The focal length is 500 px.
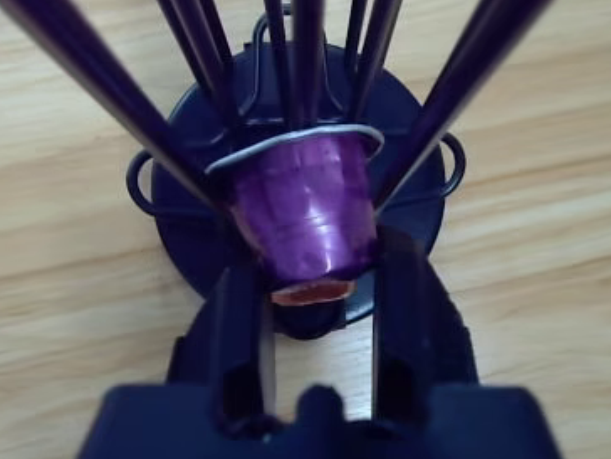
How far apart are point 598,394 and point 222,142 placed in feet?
0.567

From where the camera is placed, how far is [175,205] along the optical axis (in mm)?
187

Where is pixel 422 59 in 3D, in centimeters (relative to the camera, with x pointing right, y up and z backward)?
(4.7, 6.7, -20.4)

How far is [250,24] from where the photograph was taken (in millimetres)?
206

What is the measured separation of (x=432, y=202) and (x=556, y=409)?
0.094m

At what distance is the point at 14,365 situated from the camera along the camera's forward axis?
18.7 centimetres

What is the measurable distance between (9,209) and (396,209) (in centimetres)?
14.8

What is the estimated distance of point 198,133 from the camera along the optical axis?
0.620ft

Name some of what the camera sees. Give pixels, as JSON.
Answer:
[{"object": "black wire capsule holder", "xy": [289, 101]}, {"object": "purple capsule", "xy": [304, 209]}]

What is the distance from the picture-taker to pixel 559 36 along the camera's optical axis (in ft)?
0.671

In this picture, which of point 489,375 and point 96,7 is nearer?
point 489,375

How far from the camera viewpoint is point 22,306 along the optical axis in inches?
7.50

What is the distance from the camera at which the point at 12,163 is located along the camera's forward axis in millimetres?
198

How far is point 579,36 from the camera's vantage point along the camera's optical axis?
8.06 inches

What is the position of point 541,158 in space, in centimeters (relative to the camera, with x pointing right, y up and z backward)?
(9.3, 2.8, -19.8)

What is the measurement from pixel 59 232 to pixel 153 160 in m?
0.045
